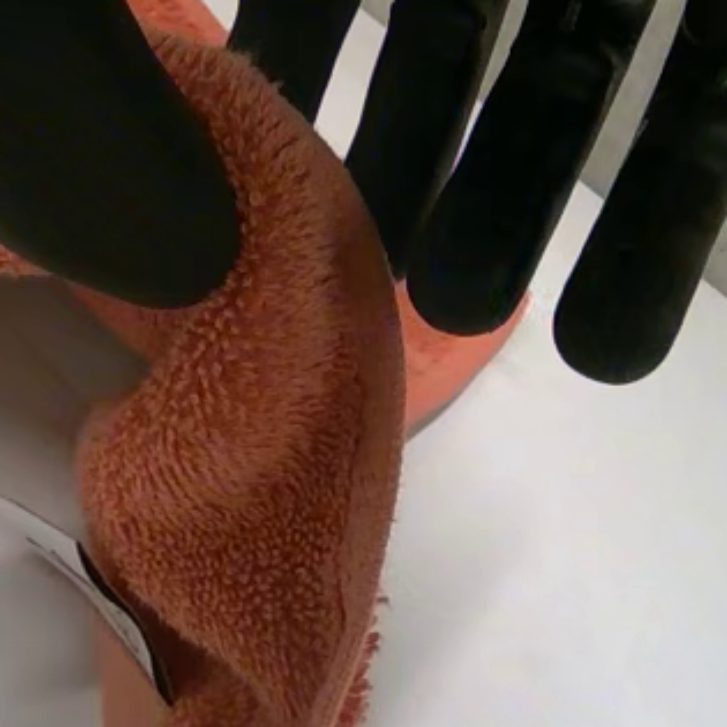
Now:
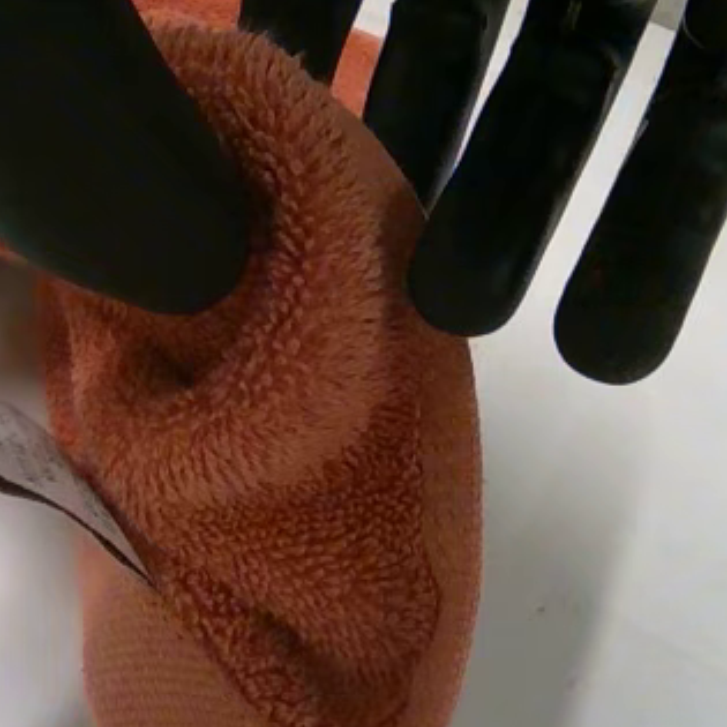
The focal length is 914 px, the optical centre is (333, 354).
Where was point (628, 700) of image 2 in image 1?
out of view
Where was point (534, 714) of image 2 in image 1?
out of view
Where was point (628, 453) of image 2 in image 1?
out of view
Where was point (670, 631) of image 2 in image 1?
out of view
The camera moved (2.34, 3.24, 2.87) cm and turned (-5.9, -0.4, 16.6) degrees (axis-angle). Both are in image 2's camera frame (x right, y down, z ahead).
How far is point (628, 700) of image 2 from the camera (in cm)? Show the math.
Match in image 1: out of view, so can't triangulate
Estimated depth ≈ 16.7 cm
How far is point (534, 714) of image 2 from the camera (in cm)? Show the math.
Match in image 1: out of view, so can't triangulate
Estimated depth ≈ 16.0 cm
